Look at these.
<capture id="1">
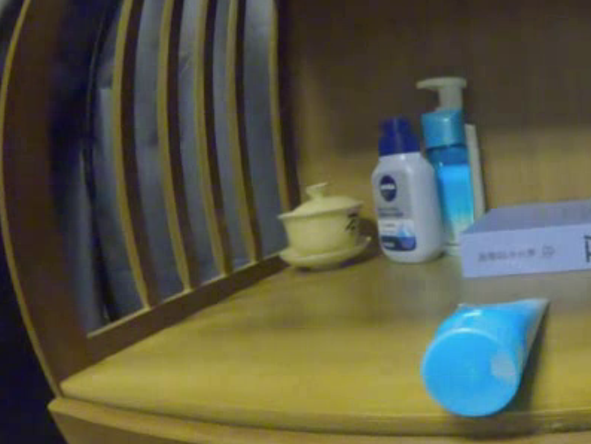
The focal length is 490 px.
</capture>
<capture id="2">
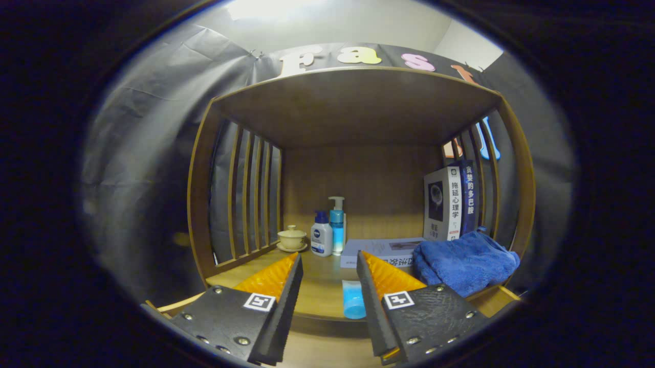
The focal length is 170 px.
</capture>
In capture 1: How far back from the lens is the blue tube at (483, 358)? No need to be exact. The estimated depth of the blue tube at (483, 358) from the camera is 13 centimeters.
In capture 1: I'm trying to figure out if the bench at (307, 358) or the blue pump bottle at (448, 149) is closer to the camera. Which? Out of the bench at (307, 358) and the blue pump bottle at (448, 149), closest to the camera is the bench.
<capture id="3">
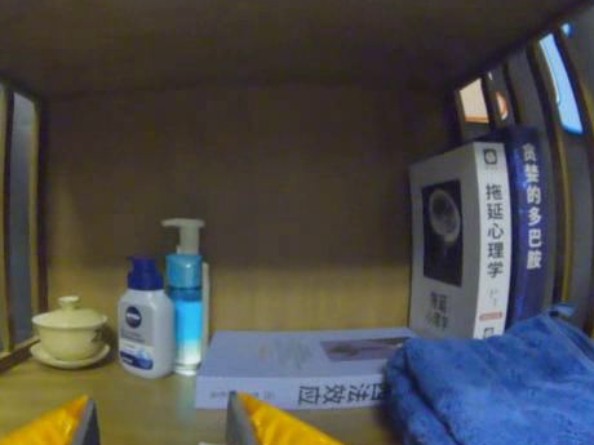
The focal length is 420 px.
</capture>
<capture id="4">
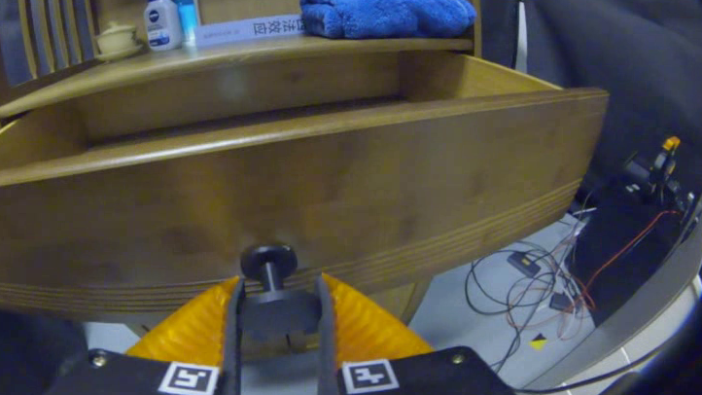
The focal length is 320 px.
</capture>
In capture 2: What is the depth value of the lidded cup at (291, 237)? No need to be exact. In camera coordinates, the lidded cup at (291, 237) has a depth of 43 centimeters.
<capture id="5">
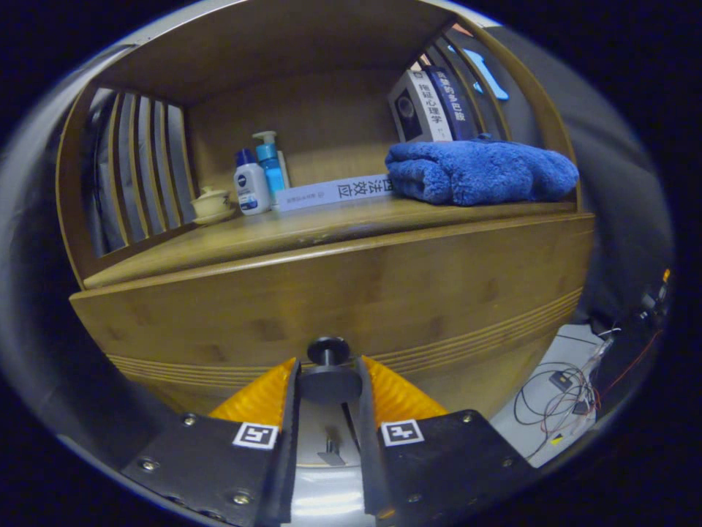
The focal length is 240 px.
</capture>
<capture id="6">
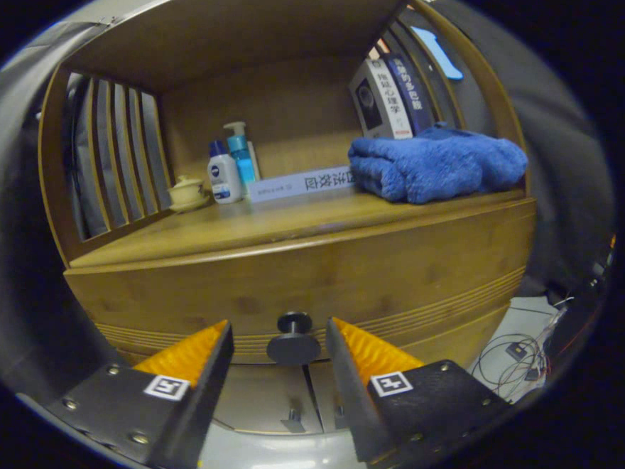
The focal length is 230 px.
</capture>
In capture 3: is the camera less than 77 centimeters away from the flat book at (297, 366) yes
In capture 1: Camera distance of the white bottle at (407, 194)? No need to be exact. The depth of the white bottle at (407, 194) is 41 centimeters.
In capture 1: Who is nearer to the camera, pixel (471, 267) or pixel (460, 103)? Looking at pixel (471, 267) and pixel (460, 103), the camera sits closer to pixel (471, 267).
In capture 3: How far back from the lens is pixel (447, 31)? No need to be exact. The distance between the lens and pixel (447, 31) is 38 centimeters.
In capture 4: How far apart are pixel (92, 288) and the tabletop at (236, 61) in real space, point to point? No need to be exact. The vector from pixel (92, 288) to the tabletop at (236, 61) has a length of 24 centimeters.
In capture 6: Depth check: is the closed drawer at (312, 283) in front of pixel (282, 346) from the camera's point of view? no
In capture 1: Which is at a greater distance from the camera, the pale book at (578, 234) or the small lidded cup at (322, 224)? Out of the pale book at (578, 234) and the small lidded cup at (322, 224), the one further from the camera is the small lidded cup.
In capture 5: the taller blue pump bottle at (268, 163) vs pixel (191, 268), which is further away Of the taller blue pump bottle at (268, 163) and pixel (191, 268), the camera is farther from the taller blue pump bottle at (268, 163).
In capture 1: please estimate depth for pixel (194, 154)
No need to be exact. Pixel (194, 154) appears at a camera distance of 45 centimeters.
